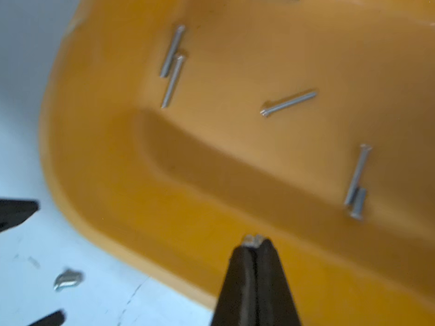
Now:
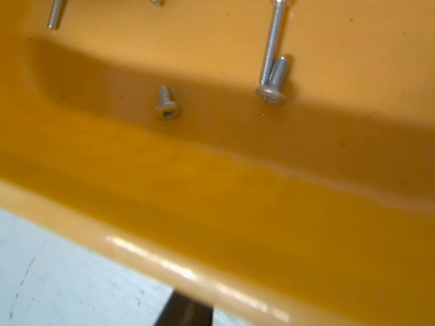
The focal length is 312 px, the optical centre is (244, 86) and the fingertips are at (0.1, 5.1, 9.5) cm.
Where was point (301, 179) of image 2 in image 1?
[366, 274]
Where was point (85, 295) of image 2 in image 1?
[185, 320]
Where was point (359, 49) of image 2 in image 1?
[414, 192]
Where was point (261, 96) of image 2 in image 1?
[346, 214]
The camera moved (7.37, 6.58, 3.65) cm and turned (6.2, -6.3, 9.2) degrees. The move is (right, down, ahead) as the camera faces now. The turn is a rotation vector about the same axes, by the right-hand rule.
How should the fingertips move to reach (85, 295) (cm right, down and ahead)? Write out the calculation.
Match in image 1: (185, 320)
Lens distortion: small
Without the rotation = (185, 320) rotated by (-6.2, 6.3, -9.2) degrees = (260, 380)
Shift in x = 260 - 85 = 175 px
Pixels from centre = 260 - 244 = 16 px
Depth = (focal length · move right - pixels from centre · move ahead) / shift = (312 · 7.37 - 16 · 3.65) / 175 = (2299.44 - 58.4) / 175 = 2241.04 / 175 = 12.8 cm
Right of the camera ≈ -6.6 cm
Down from the camera ≈ 8.0 cm
Offset = (right, down, depth) - fingertips = (-6.6, 8.0, 12.8) - (0.1, 5.1, 9.5) = (-6.7, 2.9, 3.3) cm
If I closed now, would that point be between the fingertips? no
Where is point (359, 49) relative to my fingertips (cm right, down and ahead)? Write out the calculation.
Match in image 1: (414, 192)
Lens distortion: small, but non-square pixels can throw off triangulation
Depth by eye ≈ 11.3 cm
Right of the camera = (x - centre x) · depth / focal length = (359 - 244) · 11.3 / 312 = 4.2 cm
Down from the camera = (y - centre y) · depth / focal length = (49 - 86) · 11.3 / 312 = -1.3 cm
Offset = (right, down, depth) - fingertips = (4.2, -1.3, 11.3) - (0.1, 5.1, 9.5) = (4.1, -6.4, 1.8) cm
If I closed now, would that point be between the fingertips? no
